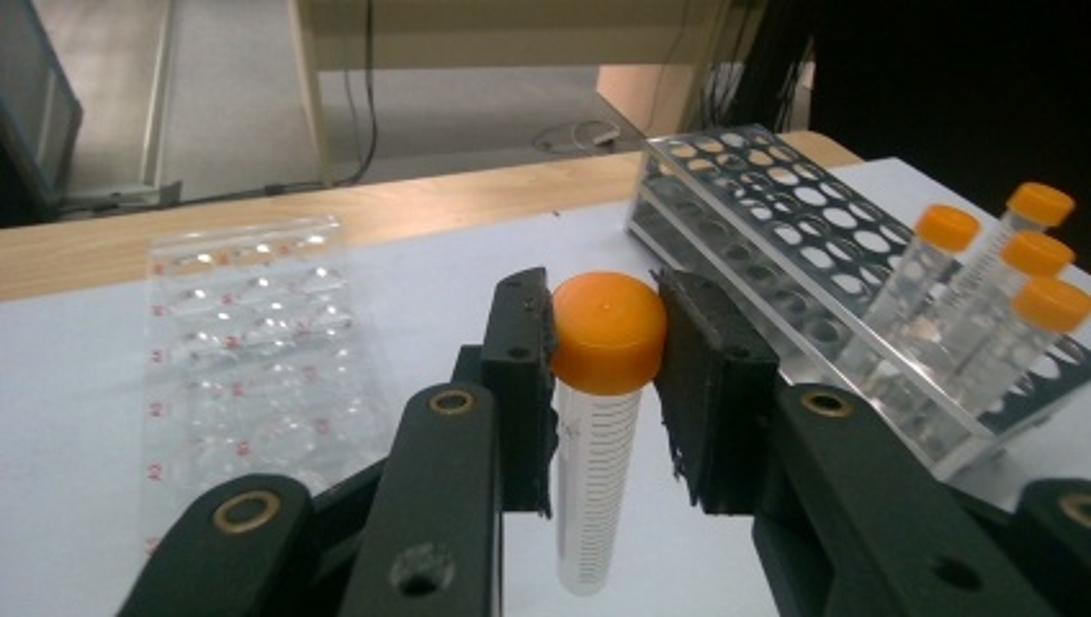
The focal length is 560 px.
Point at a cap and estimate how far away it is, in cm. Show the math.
Pixel: (945, 227)
Endpoints: (937, 246), (955, 209)
Size in the image = √((955 - 937)² + (246 - 209)²) = 41 px
True size ≈ 1.6 cm
Depth = focal length · true size / size in the image = 560 · 1.6 / 41 = 21.9 cm
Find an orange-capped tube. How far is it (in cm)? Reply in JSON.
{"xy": [608, 307], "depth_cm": 9.5}
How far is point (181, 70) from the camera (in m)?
2.011
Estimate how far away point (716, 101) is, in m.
1.782
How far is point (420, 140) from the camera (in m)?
1.802
